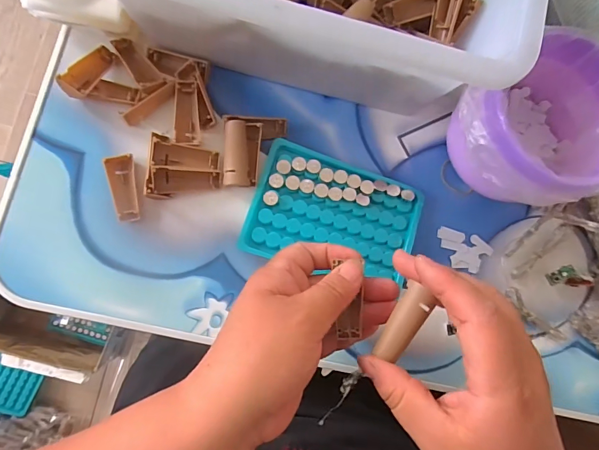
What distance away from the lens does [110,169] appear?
0.29 m

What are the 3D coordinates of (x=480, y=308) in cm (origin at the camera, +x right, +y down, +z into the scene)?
(8.5, 3.9, 18.3)

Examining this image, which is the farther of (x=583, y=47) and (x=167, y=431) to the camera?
(x=583, y=47)

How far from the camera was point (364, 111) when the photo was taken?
332 mm

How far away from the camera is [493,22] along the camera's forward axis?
0.855ft

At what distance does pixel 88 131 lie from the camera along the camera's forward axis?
301 mm

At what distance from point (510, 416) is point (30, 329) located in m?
0.82

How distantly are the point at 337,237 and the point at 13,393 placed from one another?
2.440 feet

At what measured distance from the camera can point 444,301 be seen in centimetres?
19.2

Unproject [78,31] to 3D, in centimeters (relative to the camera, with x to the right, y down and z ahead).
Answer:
(-18.0, -15.8, 31.8)

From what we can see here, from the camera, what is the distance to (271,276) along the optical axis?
0.23 m

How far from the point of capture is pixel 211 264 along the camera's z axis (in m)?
0.30

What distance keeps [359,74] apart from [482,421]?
233 mm

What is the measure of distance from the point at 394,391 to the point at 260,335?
0.08 meters

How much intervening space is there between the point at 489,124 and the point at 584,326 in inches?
7.74

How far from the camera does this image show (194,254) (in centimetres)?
30.1

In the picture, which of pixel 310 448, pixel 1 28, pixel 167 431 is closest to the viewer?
pixel 167 431

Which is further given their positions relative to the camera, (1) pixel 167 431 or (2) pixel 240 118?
(2) pixel 240 118

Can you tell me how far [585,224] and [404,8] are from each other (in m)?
0.22

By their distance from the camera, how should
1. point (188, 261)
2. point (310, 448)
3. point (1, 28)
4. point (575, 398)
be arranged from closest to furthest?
point (310, 448), point (188, 261), point (575, 398), point (1, 28)

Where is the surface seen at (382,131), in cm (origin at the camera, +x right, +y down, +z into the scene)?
(7.1, -8.0, 33.2)

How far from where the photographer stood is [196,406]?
18.1 centimetres
